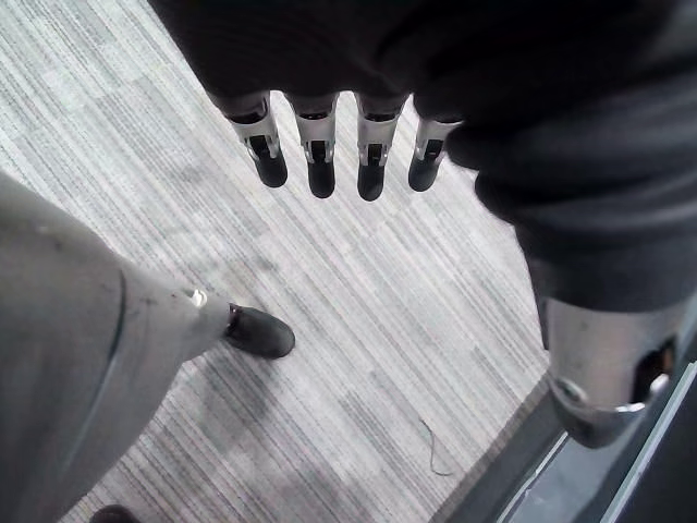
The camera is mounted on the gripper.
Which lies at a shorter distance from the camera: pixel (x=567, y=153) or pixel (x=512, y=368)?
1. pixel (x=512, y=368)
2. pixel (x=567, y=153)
2
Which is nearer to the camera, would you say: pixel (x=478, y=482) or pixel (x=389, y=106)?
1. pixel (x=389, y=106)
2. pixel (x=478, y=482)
1
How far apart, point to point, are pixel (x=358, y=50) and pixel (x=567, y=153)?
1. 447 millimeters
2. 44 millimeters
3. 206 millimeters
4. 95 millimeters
2
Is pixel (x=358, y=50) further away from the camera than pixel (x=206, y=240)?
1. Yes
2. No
2
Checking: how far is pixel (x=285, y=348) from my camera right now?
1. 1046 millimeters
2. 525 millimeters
2
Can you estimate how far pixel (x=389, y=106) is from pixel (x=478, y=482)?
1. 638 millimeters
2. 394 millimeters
1
